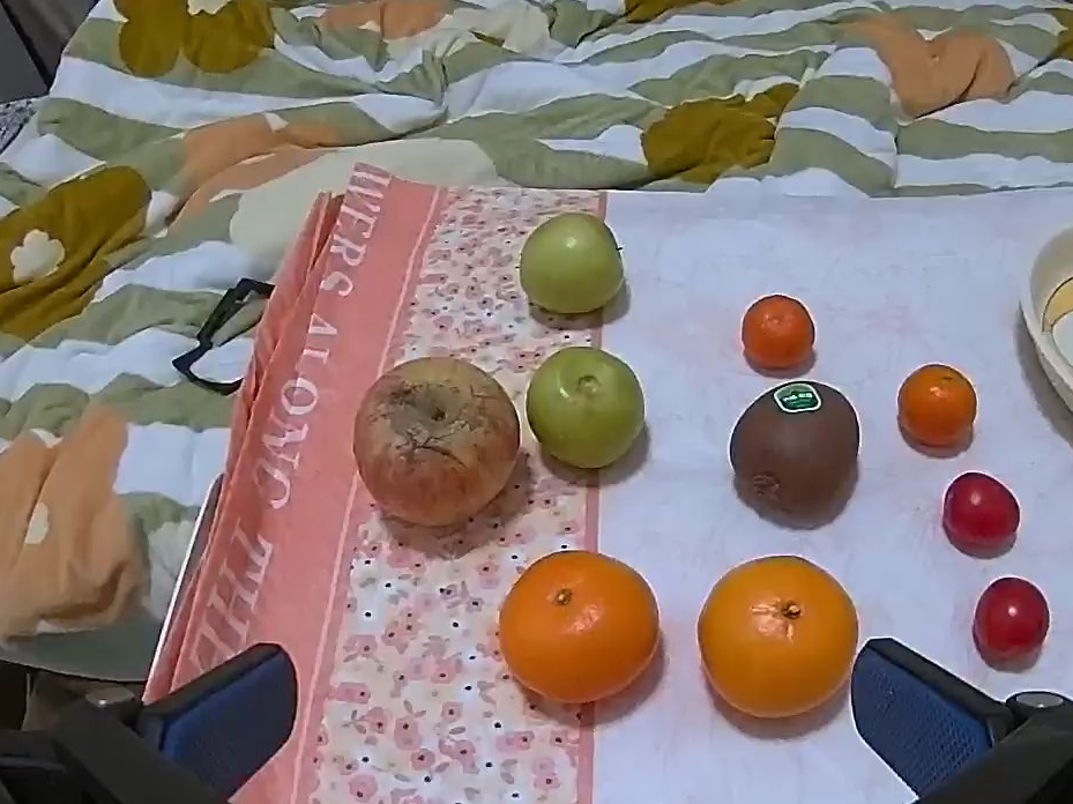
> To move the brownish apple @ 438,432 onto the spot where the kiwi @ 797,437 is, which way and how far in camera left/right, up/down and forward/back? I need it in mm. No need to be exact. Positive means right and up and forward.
[148, -2, 2]
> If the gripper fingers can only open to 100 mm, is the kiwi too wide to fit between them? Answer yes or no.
No.
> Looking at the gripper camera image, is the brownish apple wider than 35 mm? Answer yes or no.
Yes.
